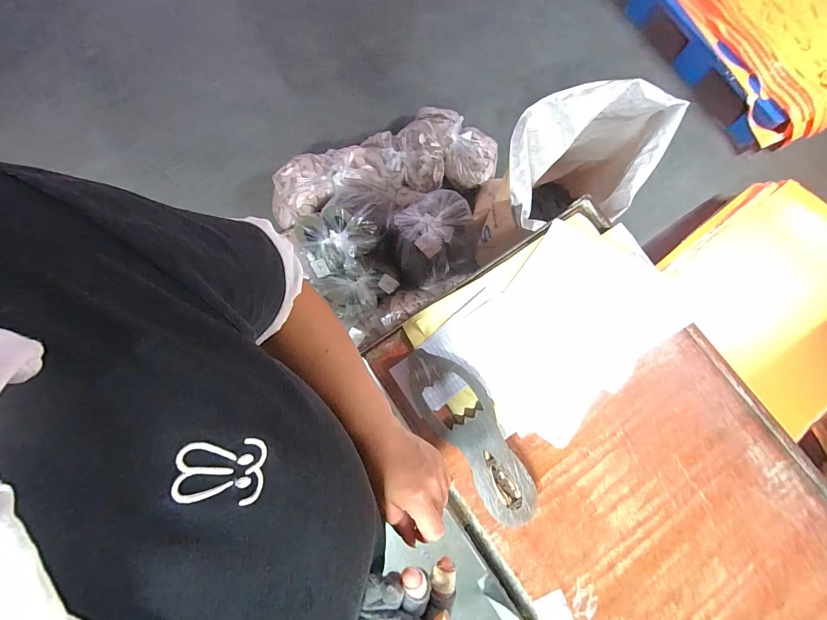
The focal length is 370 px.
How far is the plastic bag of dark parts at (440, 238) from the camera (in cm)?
114.3
